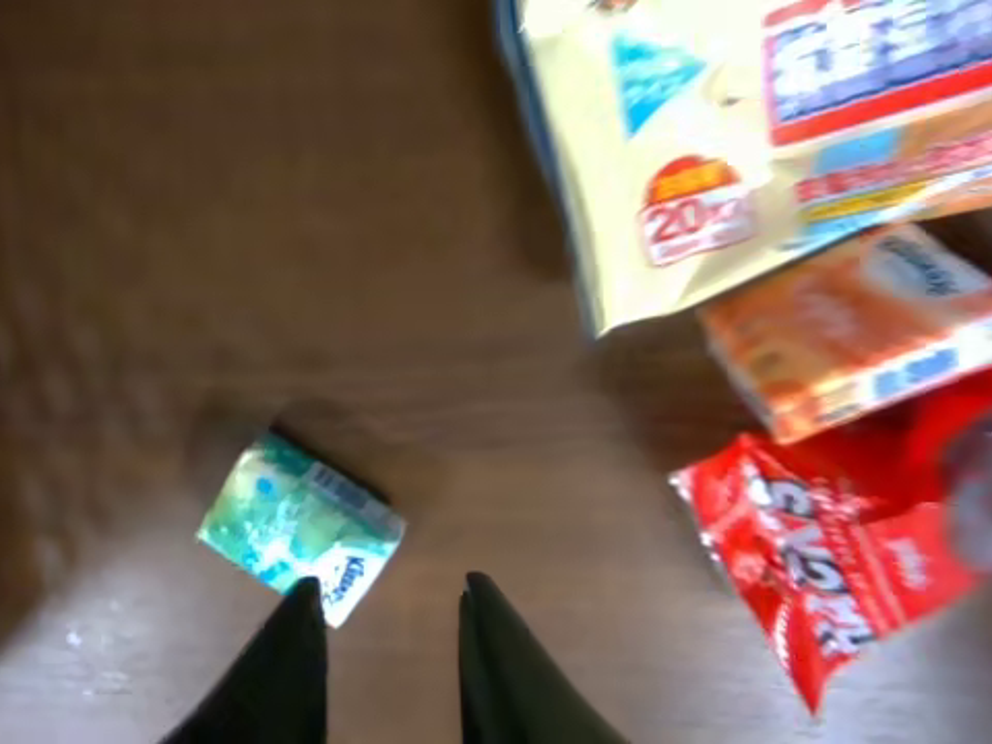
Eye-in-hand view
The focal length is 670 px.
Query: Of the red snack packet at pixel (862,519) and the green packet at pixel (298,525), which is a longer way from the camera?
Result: the green packet
